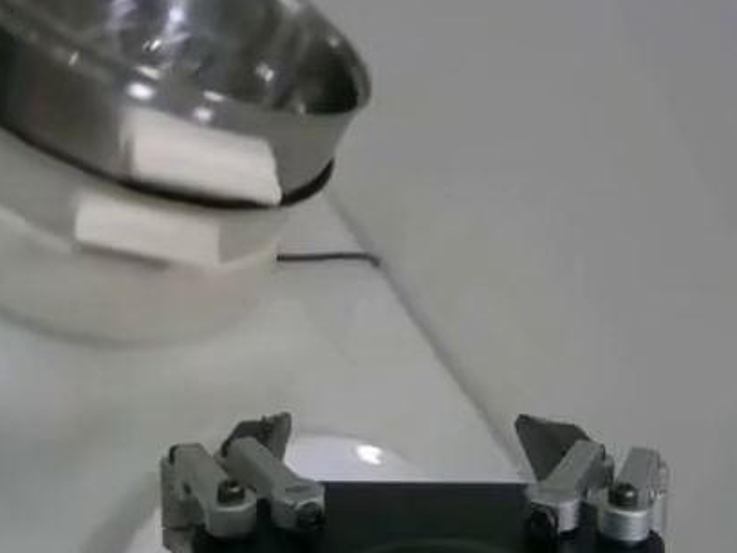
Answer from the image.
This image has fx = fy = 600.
Query: Work out how far the spot at pixel column 660, row 47 is from the camera's viewpoint. In metres, please.
Result: about 0.493 m
Query: Range to the spot at pixel column 575, row 367, in metres?
Result: about 0.540 m
Query: What's the distance to the spot at pixel column 322, row 40 from the camera position, in metres?
Result: about 0.502 m
Query: Tell me whether the spot at pixel column 734, row 483 is closer to the camera than the spot at pixel column 396, row 187.
Result: yes
Query: Guess how far the spot at pixel column 564, row 55 is from the lens. In metres, please.
Result: about 0.550 m
